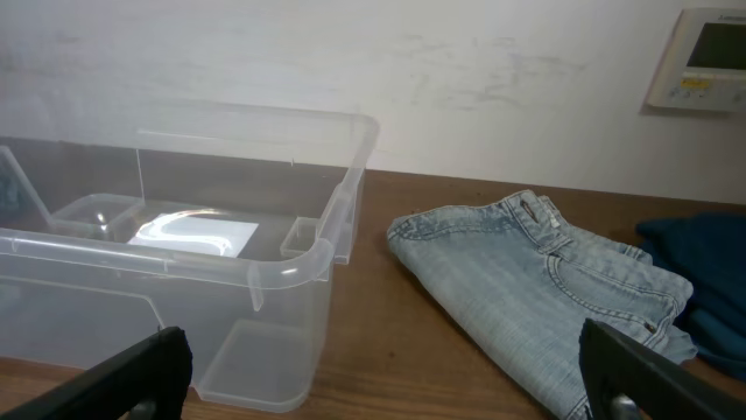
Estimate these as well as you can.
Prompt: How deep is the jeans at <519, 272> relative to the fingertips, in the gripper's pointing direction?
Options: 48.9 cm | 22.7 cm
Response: 22.7 cm

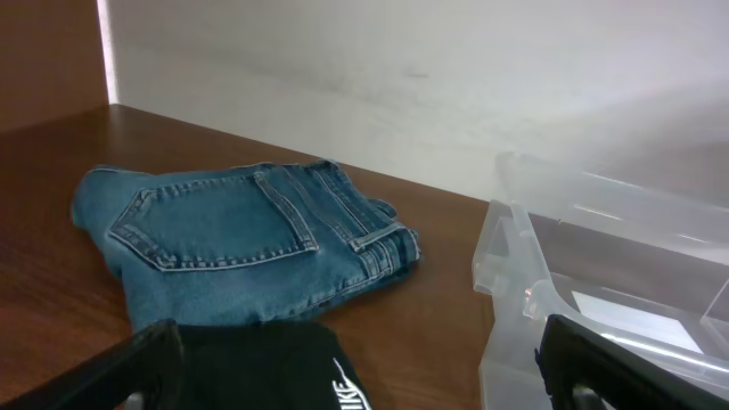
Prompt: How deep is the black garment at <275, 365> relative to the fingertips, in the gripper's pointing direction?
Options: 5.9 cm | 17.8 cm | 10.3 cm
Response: 10.3 cm

